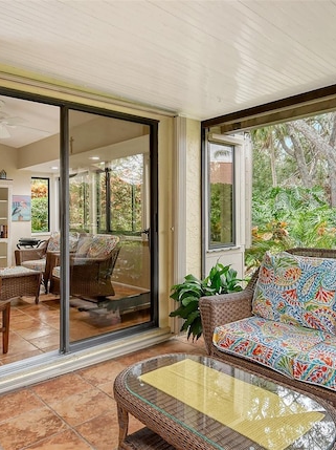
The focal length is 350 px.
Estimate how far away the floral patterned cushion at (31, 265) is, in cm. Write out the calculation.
Endpoints: (20, 264), (46, 259)
Actual size ~ 38.9 cm
Apparent size = sqrt((46 - 20)**2 + (264 - 259)**2) = 26 px
Depth = focal length * actual size / apparent size = 350 * 38.9 / 26 = 523.7 cm
